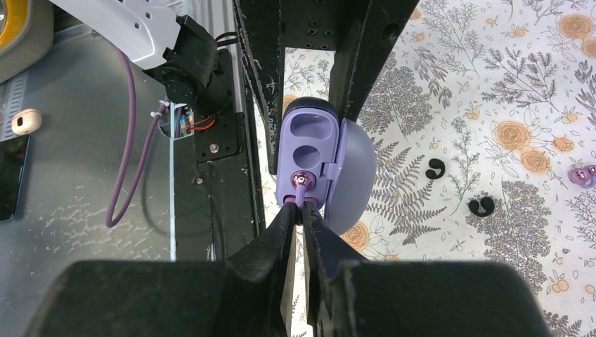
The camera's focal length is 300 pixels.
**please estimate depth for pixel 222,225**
Around 43.1 centimeters.

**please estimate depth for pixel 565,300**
Around 31.9 centimeters.

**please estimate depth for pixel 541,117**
Around 37.9 centimeters.

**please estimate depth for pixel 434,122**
Around 40.9 centimeters.

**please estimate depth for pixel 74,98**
Around 57.9 centimeters.

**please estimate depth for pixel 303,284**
Around 38.3 centimeters.

